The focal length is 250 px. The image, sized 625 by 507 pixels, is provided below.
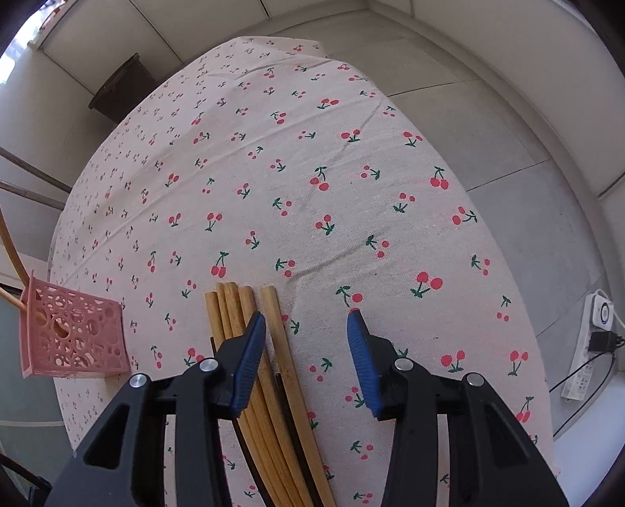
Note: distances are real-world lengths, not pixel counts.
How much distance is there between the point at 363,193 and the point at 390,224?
25 mm

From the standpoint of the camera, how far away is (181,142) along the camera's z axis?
0.197 m

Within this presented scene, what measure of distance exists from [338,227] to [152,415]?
0.423ft

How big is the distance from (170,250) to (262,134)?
0.386 ft

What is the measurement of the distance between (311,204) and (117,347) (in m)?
0.204

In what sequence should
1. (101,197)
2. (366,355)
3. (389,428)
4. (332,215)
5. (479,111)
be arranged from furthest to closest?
1. (479,111)
2. (101,197)
3. (332,215)
4. (389,428)
5. (366,355)

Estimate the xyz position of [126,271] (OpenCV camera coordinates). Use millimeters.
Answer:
(-175, 16, 183)

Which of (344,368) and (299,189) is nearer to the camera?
(344,368)

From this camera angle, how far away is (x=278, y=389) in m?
0.122

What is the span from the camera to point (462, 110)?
1.390 feet

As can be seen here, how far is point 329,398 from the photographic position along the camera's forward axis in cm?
11.6

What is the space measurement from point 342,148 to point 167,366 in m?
0.202

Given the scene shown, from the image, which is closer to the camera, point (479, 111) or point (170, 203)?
point (170, 203)

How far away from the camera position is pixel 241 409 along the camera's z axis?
6.7 cm

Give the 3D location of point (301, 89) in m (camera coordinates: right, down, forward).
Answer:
(-0.009, -0.148, 0.186)

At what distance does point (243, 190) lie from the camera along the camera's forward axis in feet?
0.544

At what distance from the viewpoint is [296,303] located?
0.442 ft

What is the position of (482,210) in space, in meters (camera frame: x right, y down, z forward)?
(0.308, -0.078, 0.362)

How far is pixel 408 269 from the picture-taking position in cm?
12.4

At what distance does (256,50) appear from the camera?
0.216m

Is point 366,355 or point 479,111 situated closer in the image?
point 366,355

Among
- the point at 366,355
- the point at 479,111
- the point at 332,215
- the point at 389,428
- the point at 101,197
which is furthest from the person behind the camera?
the point at 479,111

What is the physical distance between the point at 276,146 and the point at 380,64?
62.0 centimetres
